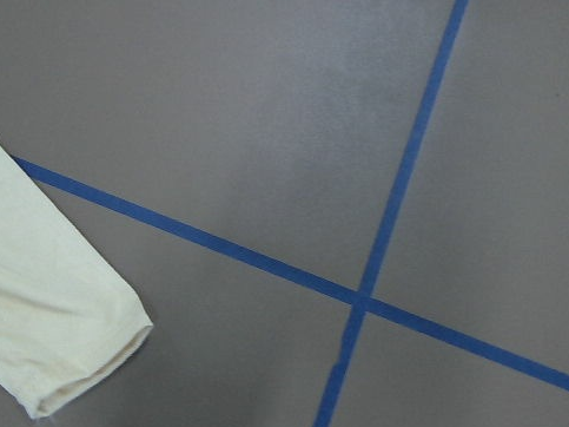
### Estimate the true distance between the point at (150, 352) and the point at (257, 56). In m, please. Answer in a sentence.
The distance separating the point at (150, 352) and the point at (257, 56) is roughly 0.231 m.

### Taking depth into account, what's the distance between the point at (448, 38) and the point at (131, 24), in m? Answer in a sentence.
From the point at (448, 38) to the point at (131, 24) it is 0.251 m.

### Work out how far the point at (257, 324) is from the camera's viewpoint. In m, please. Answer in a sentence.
The point at (257, 324) is at a depth of 0.371 m.

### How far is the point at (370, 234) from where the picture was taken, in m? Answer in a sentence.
From the lens, the point at (370, 234) is about 0.391 m away.

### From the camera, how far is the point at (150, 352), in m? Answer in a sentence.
The camera's distance to the point at (150, 352) comes out to 0.364 m.

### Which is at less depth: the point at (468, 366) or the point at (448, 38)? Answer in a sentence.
Of the point at (468, 366) and the point at (448, 38), the shallower in depth is the point at (468, 366).

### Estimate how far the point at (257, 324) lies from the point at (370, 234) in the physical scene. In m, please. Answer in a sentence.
The straight-line distance between the point at (370, 234) and the point at (257, 324) is 0.102 m.

